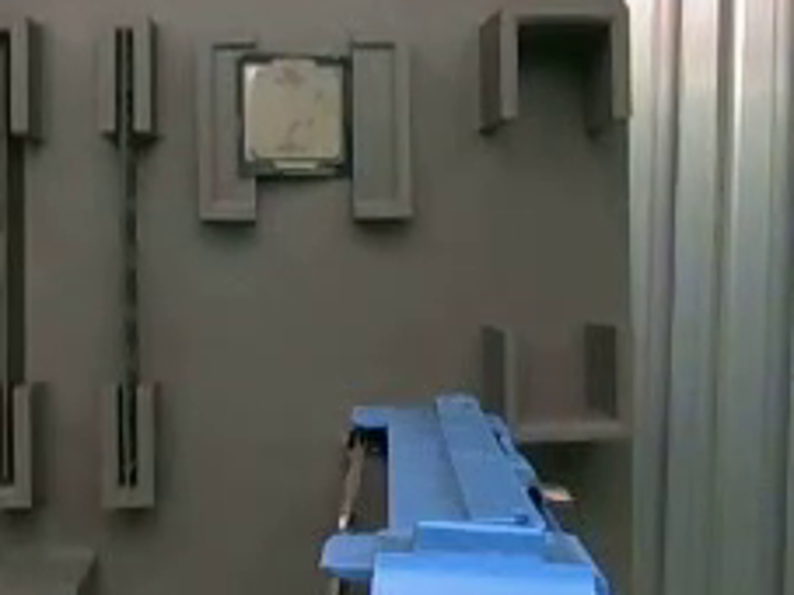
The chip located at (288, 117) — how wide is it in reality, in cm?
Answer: Approximately 3.1 centimeters.
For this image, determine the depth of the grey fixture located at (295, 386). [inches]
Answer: That's 17.0 inches.
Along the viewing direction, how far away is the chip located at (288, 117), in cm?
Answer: I'd say 42.5 centimeters.
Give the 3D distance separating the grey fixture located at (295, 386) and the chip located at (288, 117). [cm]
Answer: Just about 8.4 centimeters.
